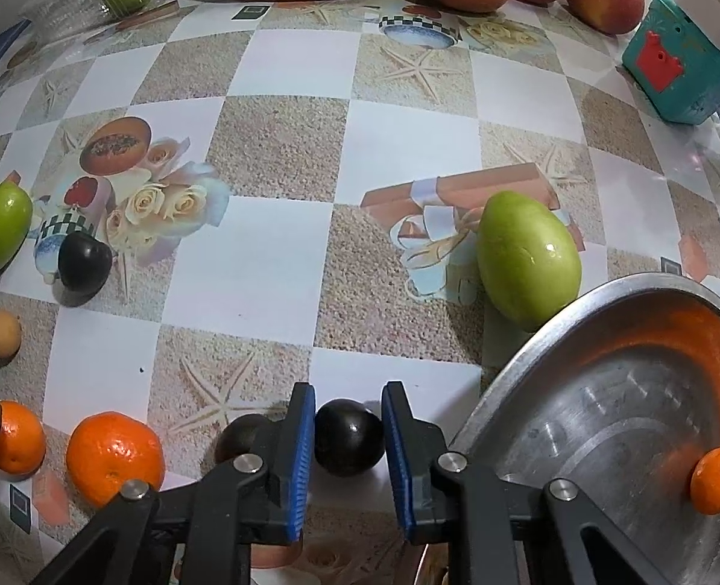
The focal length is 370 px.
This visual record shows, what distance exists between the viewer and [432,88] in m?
0.177

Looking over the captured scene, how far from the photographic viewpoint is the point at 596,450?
0.428 ft

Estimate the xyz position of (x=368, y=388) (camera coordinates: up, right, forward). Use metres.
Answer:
(-0.037, 0.003, 0.138)

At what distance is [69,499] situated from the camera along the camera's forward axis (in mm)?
116

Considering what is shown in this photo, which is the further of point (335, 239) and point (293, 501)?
point (335, 239)

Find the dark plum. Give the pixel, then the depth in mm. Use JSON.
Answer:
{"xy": [349, 444], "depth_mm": 112}

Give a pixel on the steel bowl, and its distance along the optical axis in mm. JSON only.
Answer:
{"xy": [617, 367], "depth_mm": 138}

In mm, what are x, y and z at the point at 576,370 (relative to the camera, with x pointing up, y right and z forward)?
(-32, 91, 133)

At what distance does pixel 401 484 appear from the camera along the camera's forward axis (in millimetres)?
74

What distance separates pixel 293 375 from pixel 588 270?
142 mm

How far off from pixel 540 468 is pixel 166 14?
383mm

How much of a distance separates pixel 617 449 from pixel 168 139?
0.273 m

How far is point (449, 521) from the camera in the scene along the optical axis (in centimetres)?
6.3

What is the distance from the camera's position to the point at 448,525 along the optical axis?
63 millimetres

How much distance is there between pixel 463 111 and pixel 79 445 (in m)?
0.229

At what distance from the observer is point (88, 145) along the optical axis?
0.167 m

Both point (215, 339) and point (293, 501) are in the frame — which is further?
point (215, 339)

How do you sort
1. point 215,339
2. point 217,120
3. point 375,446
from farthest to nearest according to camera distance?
point 217,120 > point 215,339 > point 375,446

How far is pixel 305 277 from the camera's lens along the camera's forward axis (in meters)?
0.149
